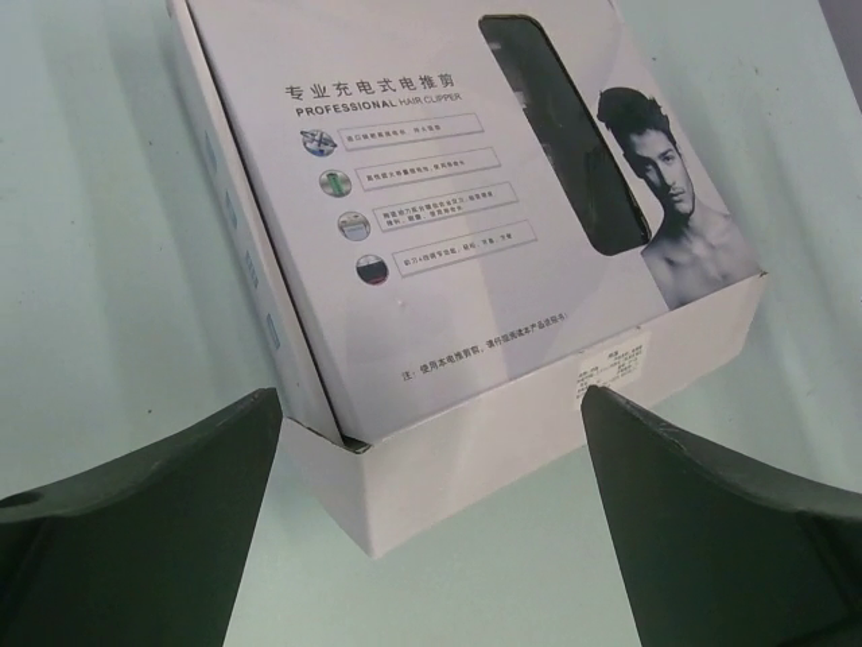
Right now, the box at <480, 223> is 9 centimeters from the gripper tips.
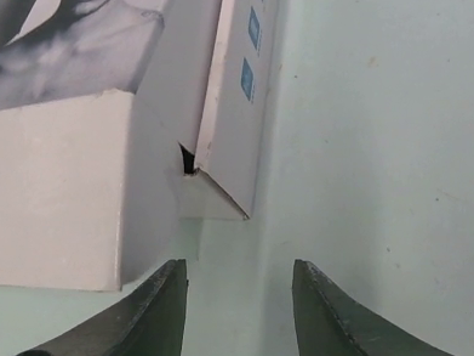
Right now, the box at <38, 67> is 11 centimeters from the gripper tips.
